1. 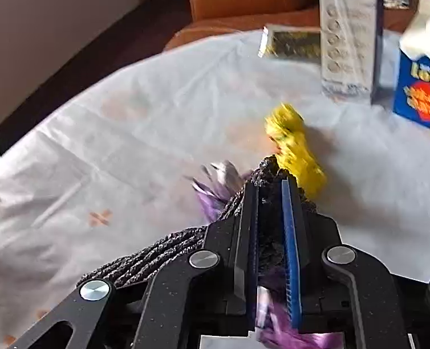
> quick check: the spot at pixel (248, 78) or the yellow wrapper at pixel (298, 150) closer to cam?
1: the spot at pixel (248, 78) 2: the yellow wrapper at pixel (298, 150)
2
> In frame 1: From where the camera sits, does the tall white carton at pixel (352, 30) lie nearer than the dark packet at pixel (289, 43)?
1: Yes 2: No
1
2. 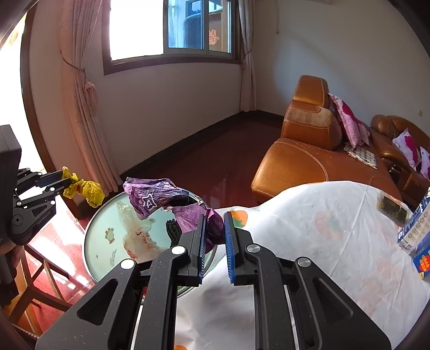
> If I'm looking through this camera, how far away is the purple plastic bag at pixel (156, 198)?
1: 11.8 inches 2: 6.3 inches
2
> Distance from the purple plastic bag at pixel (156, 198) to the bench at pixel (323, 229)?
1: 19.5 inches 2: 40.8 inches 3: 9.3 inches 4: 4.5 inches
3
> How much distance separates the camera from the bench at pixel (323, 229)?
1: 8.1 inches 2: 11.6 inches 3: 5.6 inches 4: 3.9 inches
1
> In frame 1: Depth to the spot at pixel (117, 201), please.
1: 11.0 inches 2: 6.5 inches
1
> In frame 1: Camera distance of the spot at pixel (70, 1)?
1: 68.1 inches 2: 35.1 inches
1
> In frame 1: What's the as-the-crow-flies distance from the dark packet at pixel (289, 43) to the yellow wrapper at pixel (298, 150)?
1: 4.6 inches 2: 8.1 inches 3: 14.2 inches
2
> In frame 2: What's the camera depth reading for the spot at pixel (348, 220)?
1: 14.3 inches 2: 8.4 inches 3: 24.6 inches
2
